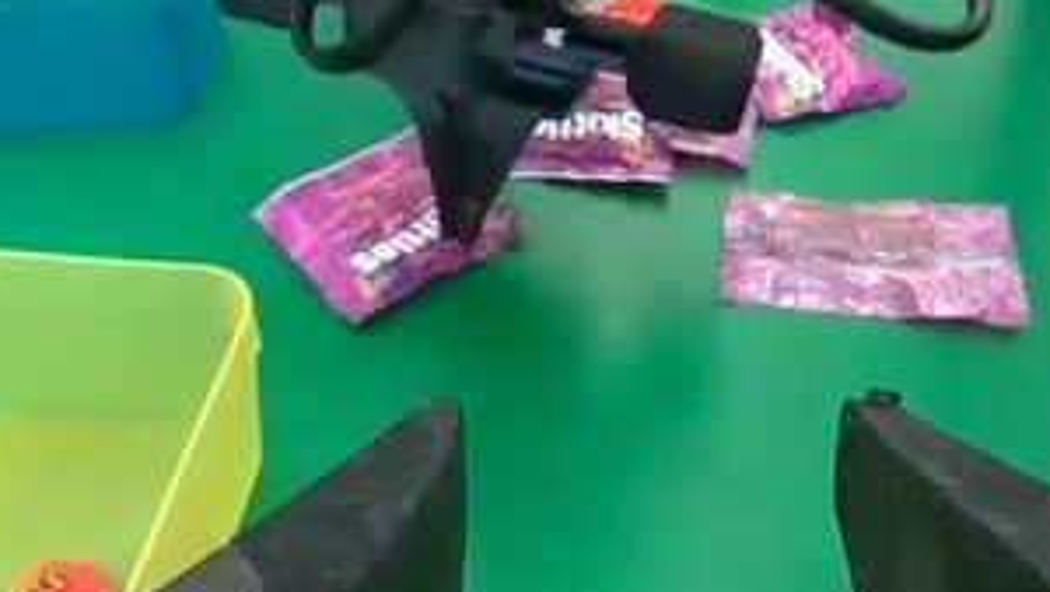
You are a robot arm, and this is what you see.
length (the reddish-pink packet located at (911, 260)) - 10.8 cm.
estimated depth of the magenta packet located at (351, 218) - 44.0 cm.
